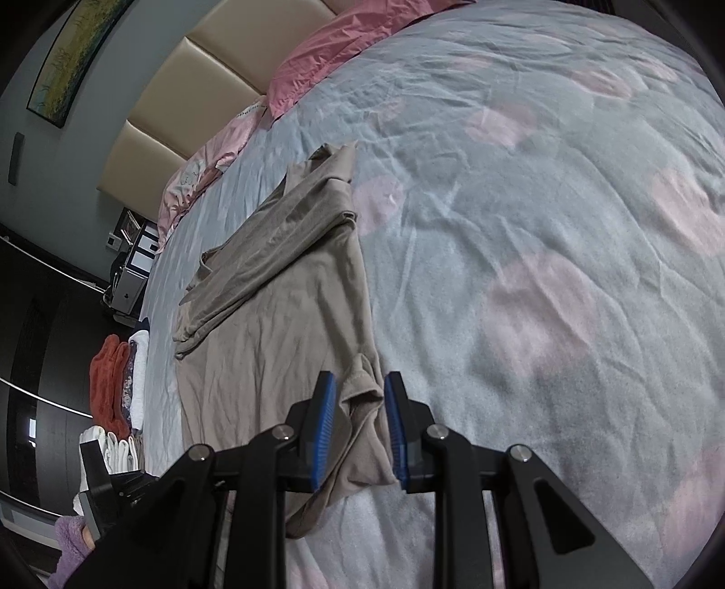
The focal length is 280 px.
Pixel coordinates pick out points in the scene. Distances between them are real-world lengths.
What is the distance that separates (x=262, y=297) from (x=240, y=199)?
12.26 inches

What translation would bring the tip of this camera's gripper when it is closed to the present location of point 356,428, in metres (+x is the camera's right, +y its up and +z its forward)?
(-0.003, -0.037, 0.026)

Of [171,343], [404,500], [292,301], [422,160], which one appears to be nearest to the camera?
[404,500]

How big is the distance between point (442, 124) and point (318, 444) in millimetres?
298

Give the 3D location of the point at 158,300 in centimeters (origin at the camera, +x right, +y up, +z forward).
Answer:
(-61.9, 1.7, 69.9)

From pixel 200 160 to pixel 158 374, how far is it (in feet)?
2.860

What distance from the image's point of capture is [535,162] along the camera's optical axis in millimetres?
161

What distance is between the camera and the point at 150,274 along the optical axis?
3.314 feet

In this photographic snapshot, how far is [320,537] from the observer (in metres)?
0.161

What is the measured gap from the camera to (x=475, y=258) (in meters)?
0.170

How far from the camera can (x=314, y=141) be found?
402 millimetres

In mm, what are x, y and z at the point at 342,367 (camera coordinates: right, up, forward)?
(-12, -46, 202)

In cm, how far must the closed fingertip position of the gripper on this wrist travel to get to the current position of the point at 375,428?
5.1

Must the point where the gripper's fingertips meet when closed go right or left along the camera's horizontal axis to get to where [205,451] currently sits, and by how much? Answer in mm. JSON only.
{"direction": "left", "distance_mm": 45}

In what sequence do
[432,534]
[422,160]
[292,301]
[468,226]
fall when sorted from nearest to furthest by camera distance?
[432,534] → [468,226] → [422,160] → [292,301]

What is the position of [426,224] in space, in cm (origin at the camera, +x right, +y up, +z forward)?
(5.2, 6.3, 20.5)

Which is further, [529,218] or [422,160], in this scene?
[422,160]

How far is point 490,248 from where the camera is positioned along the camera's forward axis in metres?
0.165

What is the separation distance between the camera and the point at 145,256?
115.8 centimetres

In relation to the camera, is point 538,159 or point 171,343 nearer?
point 538,159

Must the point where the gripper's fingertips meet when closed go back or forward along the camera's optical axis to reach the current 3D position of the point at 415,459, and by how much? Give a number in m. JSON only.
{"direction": "back", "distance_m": 0.061}

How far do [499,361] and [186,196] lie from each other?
113.1 cm

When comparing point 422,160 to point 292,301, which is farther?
point 292,301

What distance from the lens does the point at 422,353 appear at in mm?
171

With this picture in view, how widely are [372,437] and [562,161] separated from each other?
23.4cm

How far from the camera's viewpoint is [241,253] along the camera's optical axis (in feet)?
1.281
